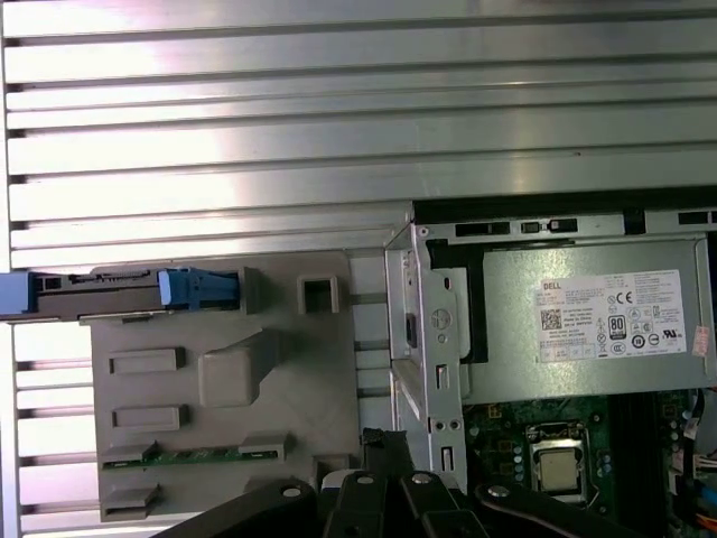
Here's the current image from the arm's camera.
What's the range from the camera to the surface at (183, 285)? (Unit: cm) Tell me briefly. The distance between the lens and the surface at (183, 285) is 22.2 cm.
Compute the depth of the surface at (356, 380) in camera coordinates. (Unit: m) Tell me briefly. Along the camera's viewing axis, the surface at (356, 380) is 0.376 m out.
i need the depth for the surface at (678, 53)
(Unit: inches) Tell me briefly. Looking through the camera, the surface at (678, 53) is about 15.5 in away.
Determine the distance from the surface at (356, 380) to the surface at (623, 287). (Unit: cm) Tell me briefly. A string stretched from the surface at (356, 380) to the surface at (623, 287) would measure 22.1 cm.
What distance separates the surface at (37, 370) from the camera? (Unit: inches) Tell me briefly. From the lens, the surface at (37, 370) is about 14.6 in away.
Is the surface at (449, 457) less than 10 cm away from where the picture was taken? no
